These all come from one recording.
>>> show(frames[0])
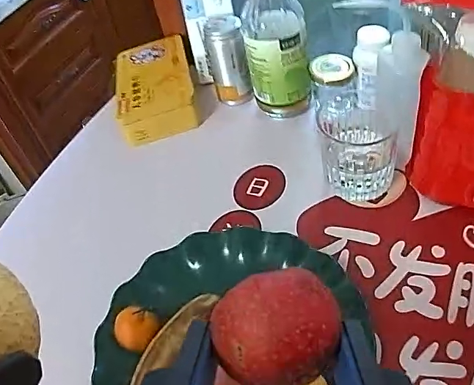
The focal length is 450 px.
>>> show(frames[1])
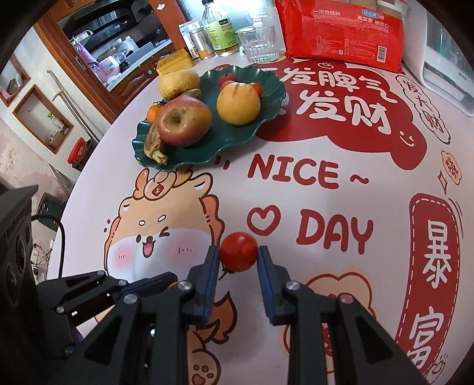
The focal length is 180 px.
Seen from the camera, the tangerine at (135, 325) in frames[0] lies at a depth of 0.368 metres.
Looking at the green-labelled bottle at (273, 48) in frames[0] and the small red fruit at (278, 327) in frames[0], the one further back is the green-labelled bottle.
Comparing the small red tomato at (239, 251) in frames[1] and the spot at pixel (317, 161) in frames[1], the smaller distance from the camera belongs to the small red tomato at (239, 251) in frames[1].
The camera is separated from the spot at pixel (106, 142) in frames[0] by 0.603 metres.
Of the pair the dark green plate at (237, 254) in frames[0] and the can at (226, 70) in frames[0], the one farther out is the can.
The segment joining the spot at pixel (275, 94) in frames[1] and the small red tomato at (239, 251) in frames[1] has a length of 0.202 metres.
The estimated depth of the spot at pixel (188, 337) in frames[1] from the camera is 0.129 metres.
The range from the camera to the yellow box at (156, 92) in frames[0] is 0.569 metres.
